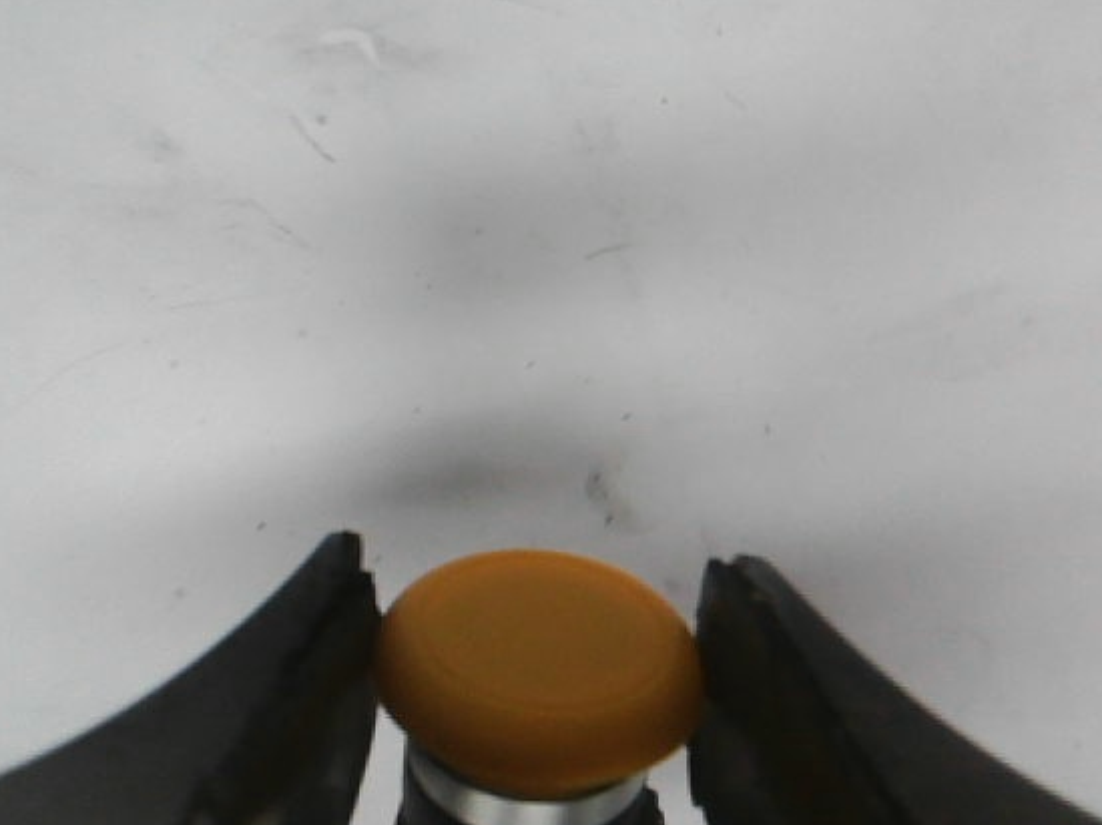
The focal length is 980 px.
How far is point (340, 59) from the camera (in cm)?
19.4
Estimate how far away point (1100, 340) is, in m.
0.209
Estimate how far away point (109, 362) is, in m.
0.198
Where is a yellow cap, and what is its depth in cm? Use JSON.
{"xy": [536, 669], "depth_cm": 10.6}
